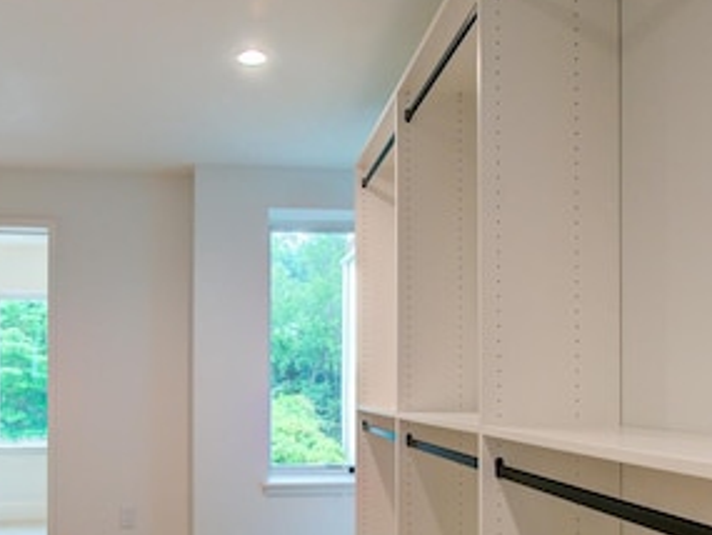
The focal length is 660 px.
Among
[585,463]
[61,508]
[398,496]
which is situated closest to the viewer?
[585,463]

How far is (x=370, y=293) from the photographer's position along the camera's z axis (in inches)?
115

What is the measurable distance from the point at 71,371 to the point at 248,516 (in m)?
1.28

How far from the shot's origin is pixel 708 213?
4.23 ft

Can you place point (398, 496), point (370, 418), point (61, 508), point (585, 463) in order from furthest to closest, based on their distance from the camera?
1. point (61, 508)
2. point (370, 418)
3. point (398, 496)
4. point (585, 463)

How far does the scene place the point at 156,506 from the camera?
3.50 meters

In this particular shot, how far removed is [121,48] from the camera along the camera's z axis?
2.34 meters

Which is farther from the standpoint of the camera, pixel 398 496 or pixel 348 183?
pixel 348 183

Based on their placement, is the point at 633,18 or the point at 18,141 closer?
the point at 633,18

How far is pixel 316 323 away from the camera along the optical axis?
392cm

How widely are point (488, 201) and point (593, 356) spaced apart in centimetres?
40

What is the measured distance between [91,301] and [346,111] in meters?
1.79

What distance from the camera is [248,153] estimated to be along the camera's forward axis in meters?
3.48

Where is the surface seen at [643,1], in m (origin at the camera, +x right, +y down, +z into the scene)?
(0.58, -0.54, 1.50)

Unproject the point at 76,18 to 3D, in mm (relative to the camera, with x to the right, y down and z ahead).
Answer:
(-922, -800, 2134)

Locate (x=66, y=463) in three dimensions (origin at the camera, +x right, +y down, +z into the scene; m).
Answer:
(-1.63, 1.10, 3.40)

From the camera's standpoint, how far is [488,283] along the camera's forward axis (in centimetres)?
141

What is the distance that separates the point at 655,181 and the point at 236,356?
8.30ft

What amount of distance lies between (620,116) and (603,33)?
0.19 m

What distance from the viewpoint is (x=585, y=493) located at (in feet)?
3.76

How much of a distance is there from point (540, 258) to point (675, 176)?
0.94ft

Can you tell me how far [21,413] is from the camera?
5.61 meters

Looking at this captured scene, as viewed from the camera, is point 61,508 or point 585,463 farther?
point 61,508
